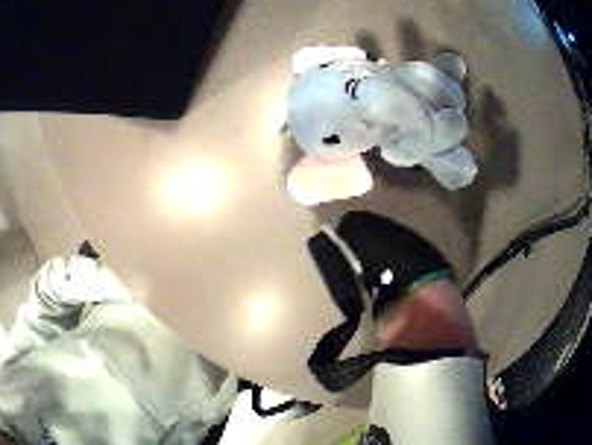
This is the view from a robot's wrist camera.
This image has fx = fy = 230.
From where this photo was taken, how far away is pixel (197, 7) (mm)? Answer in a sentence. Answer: Seen from the camera, pixel (197, 7) lies at a depth of 82 mm.
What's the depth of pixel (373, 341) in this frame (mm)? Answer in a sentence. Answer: By my estimate, pixel (373, 341) is 178 mm from the camera.
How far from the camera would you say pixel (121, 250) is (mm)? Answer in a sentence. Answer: The distance between the camera and pixel (121, 250) comes out to 182 mm.
